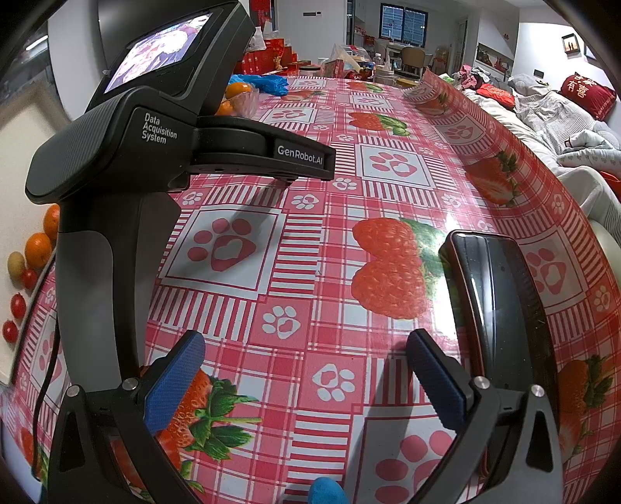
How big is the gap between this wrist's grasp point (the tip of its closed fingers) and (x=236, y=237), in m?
0.075

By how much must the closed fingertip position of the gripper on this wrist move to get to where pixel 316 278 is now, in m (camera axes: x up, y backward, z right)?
(0.029, -0.004, 0.006)

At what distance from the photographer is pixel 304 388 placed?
3.89 inches

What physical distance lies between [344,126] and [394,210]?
165 mm

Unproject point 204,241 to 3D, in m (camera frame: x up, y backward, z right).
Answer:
(0.016, -0.151, -0.067)

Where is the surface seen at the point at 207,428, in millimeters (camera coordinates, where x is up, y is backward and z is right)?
(-76, -85, -45)

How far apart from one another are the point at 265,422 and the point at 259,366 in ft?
0.090

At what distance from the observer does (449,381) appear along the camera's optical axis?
6.4cm

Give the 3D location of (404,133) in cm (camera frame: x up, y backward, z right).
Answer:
(17.1, -25.6, 13.0)

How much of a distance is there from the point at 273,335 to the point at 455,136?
13.66 inches

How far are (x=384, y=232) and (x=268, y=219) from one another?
79 millimetres

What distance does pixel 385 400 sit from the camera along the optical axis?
0.306ft

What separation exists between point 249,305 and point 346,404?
0.232ft

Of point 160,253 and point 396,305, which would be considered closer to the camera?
point 160,253

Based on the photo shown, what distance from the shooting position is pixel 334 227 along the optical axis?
15.6 cm

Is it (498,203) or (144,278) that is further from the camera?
(498,203)

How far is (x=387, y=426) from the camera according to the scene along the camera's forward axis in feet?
0.280

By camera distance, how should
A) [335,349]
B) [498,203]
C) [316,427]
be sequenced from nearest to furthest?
[316,427] → [335,349] → [498,203]

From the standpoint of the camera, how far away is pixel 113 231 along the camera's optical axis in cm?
6.4

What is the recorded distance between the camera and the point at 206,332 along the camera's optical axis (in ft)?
0.375

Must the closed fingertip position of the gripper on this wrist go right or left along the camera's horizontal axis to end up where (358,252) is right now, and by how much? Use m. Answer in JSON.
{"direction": "right", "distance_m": 0.032}

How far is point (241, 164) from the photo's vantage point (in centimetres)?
7.7

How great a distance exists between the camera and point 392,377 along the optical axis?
0.100 metres

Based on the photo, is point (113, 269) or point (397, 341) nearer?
point (113, 269)

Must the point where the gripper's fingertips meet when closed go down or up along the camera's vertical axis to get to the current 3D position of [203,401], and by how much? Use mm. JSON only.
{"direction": "down", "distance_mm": 29}

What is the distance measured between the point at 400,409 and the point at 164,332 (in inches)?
5.06

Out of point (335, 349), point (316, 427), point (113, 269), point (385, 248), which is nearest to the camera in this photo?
point (113, 269)
